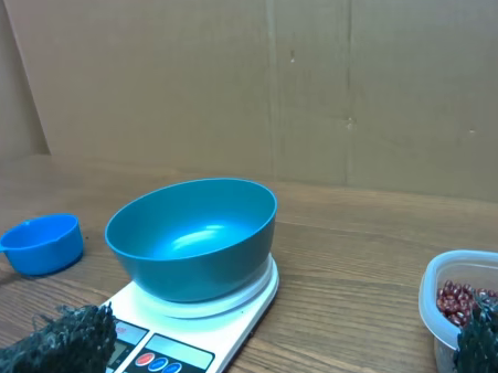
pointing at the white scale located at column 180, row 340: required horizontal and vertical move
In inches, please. left: 3.9 / down: 6.8
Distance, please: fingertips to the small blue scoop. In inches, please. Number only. 17.6
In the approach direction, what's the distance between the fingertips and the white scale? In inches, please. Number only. 6.2
